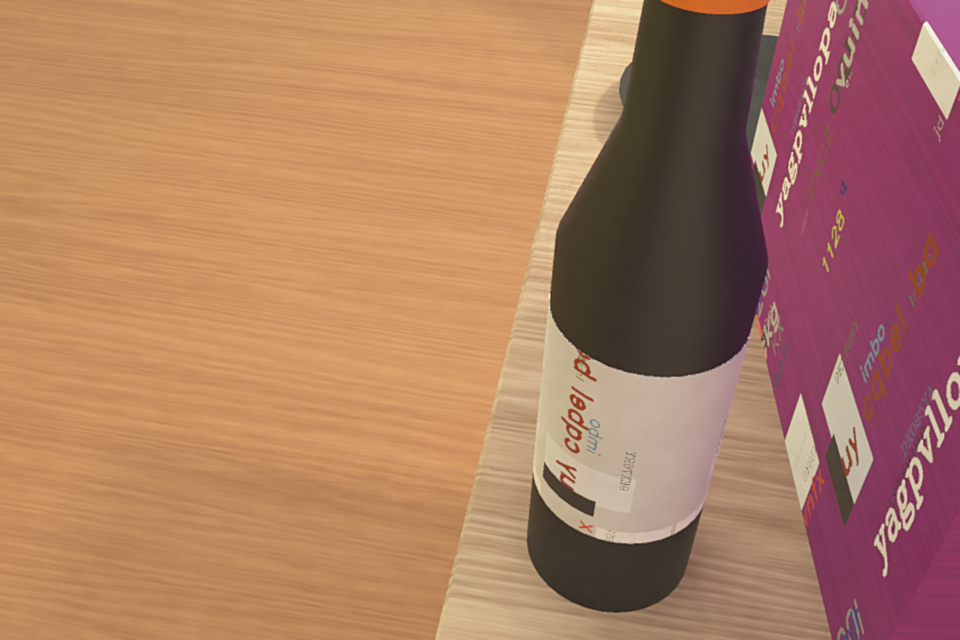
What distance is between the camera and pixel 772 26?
0.719 m

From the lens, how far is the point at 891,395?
0.312 meters

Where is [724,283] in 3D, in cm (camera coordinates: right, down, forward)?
(6.4, -1.0, 26.9)

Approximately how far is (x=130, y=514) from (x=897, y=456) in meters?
1.115

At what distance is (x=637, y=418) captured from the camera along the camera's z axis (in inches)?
11.64

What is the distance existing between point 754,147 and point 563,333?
24.8 cm

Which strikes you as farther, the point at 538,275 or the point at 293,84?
the point at 293,84

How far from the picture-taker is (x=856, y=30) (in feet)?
1.186

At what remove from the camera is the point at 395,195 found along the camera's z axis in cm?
178.6

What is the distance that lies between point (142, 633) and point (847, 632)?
0.966 metres

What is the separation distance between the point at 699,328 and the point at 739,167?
0.143 feet

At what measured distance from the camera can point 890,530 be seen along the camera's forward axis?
308mm

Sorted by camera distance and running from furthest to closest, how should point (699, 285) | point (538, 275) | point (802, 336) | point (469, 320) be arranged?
point (469, 320), point (538, 275), point (802, 336), point (699, 285)

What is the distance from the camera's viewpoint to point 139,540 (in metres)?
1.227

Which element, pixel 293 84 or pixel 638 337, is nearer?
pixel 638 337

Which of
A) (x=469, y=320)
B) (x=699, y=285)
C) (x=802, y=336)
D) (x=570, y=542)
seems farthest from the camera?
(x=469, y=320)

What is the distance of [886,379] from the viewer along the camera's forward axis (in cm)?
31.7

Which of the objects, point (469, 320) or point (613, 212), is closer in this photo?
point (613, 212)

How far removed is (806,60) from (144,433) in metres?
1.126

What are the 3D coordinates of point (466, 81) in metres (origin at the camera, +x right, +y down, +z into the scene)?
(-0.028, -0.487, 2.101)

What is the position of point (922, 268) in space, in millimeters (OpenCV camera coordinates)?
(127, -15, 294)

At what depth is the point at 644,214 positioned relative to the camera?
10.31 inches

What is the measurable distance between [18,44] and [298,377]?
3.978 ft
